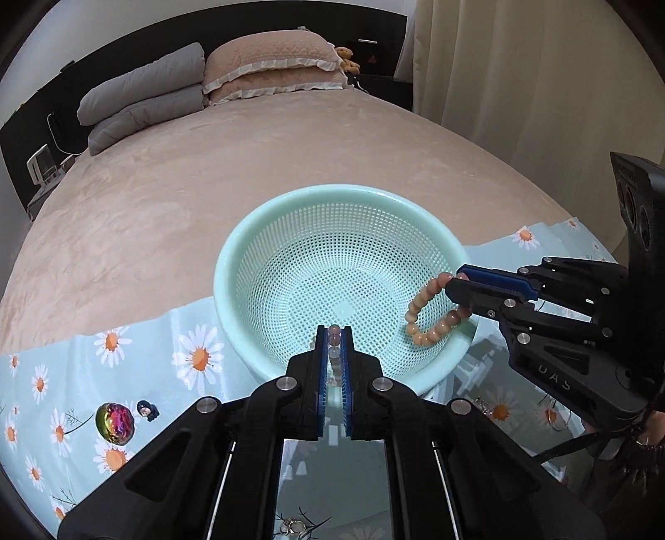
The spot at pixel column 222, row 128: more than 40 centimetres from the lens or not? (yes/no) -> yes
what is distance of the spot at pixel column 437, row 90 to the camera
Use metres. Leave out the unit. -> 1.126
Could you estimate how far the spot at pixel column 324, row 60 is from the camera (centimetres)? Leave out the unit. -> 90.4
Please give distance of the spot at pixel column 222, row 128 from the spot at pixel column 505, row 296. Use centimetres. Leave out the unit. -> 77.7
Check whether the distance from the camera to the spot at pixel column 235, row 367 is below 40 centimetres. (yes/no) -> yes
